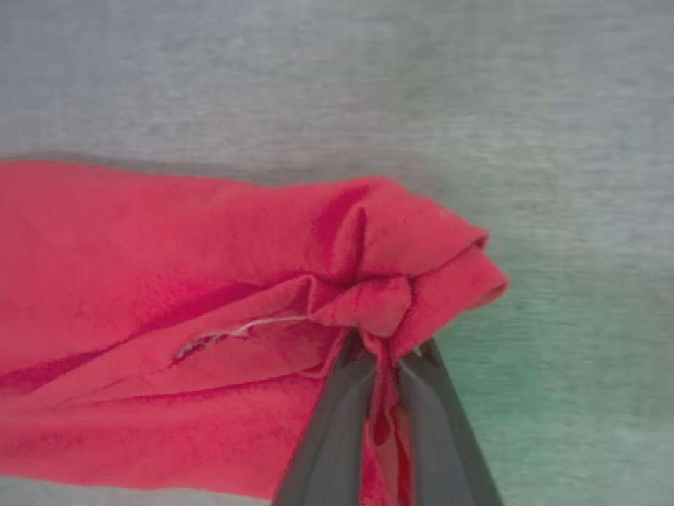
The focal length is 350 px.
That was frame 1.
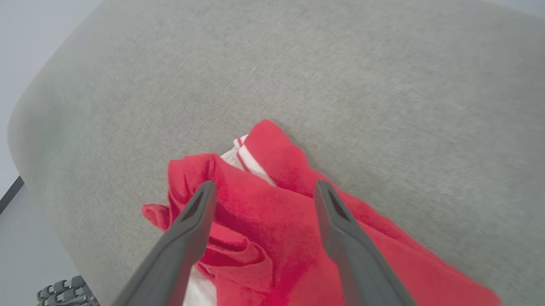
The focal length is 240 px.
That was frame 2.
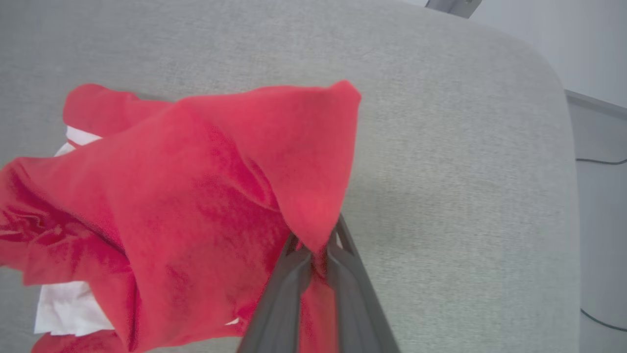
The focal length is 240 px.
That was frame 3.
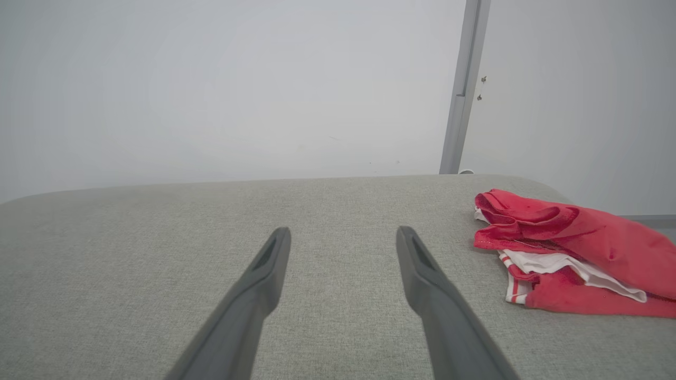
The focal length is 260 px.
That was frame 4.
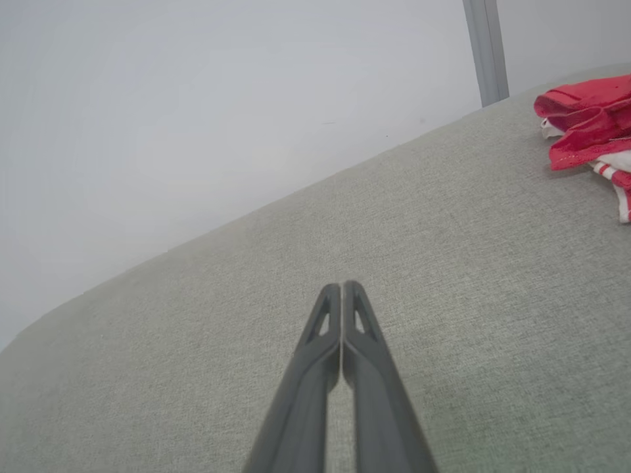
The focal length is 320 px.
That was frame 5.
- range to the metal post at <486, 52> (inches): 21.0
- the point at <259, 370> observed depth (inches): 9.1
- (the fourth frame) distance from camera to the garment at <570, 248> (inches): 9.3
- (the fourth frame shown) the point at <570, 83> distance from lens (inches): 23.5
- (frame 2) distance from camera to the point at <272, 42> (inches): 10.6
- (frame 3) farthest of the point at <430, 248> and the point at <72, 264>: point at <430, 248>
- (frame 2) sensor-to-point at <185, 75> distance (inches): 11.1
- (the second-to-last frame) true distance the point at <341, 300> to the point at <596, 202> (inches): 36.1
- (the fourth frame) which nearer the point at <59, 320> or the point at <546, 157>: point at <59, 320>
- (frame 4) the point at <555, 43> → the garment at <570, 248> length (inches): 22.2
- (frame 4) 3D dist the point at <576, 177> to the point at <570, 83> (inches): 10.8
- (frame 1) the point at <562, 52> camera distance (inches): 4.0
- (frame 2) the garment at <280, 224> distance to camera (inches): 5.8
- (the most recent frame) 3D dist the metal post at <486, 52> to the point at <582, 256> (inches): 19.9
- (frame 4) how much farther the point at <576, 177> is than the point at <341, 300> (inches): 18.6
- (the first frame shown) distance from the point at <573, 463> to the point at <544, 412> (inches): 0.8
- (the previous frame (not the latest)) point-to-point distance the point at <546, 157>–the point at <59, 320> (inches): 37.9
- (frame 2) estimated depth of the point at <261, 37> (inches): 10.9
